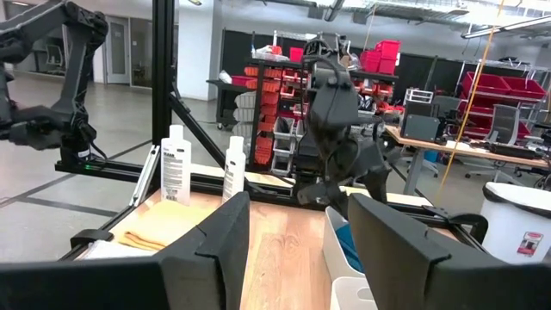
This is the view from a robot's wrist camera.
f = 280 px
How much distance separates the camera from point <531, 206> (m)? Answer in a sentence.
The distance between the lens and point <531, 206> is 1.61 m.
I need to know: is point <254, 150> over 4.8 m from the camera? True or false?
False.
How much distance separates the camera from point <453, 84> (m)? Answer in a sentence.
The distance from the camera to point <453, 84> is 4.71 m.
I want the one farther from the camera, point <481, 182> or point <527, 46>. Answer in a sentence.
Of point <481, 182> and point <527, 46>, the one with the larger depth is point <527, 46>.
Distance of point <163, 40> from camera < 0.4 m? True or false?
False.
Depth estimate for point <119, 150>, please. Measure in m. Answer in a sentence.
Point <119, 150> lies at roughly 3.16 m from the camera.
How far is point <453, 84> from point <527, 46> (m)? Answer in a sentence.
Point <527, 46> lies at a distance from point <453, 84> of about 1.21 m.
